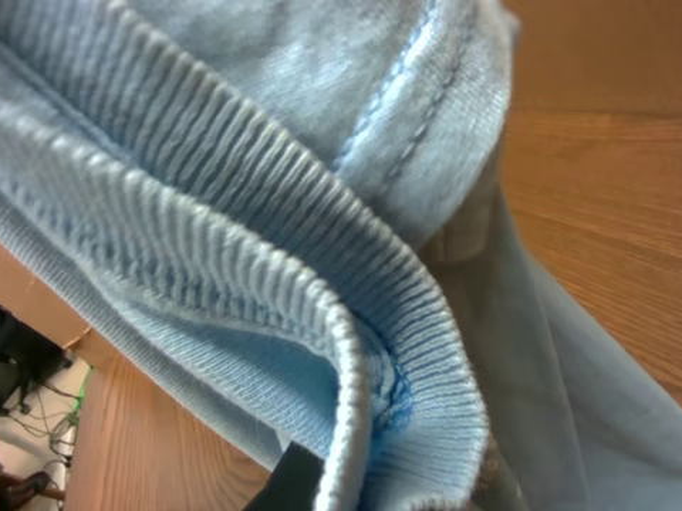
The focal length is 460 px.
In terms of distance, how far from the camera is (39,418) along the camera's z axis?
332.5 cm

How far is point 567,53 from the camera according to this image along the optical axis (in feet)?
1.645

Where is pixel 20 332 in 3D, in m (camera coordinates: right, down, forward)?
(-2.522, 0.610, 3.643)

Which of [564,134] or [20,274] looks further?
[20,274]

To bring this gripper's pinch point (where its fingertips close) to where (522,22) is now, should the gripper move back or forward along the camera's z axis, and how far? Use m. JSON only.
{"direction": "forward", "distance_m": 0.423}

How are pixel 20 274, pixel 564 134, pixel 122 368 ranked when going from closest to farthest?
pixel 564 134, pixel 122 368, pixel 20 274

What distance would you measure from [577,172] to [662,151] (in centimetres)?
7.7

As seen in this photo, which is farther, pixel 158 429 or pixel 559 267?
pixel 158 429

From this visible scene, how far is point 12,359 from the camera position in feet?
11.832

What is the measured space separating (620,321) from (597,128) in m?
0.275

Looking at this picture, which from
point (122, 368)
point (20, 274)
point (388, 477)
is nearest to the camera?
point (388, 477)

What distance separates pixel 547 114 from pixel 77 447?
795mm

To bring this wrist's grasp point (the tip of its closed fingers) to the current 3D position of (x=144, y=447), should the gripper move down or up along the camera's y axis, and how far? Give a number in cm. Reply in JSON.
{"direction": "down", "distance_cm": 20.2}

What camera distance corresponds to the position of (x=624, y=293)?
1.144 feet

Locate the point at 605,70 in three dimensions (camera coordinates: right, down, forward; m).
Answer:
(0.281, -0.196, 0.478)

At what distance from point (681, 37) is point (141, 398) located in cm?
75.2

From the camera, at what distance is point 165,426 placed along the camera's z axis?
57.3 centimetres

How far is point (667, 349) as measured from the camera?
30.1cm

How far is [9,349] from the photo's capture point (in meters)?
3.618

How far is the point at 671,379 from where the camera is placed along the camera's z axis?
287mm

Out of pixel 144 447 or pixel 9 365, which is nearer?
pixel 144 447

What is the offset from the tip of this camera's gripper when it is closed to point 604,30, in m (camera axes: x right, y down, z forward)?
(0.260, -0.258, 0.353)

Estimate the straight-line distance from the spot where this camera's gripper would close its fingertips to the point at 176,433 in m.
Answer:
0.526

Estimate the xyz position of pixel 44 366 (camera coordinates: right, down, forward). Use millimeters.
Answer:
(-2431, 917, 3798)

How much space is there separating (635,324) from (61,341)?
3.046 feet

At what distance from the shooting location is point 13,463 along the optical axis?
2.854 meters

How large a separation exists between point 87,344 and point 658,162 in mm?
941
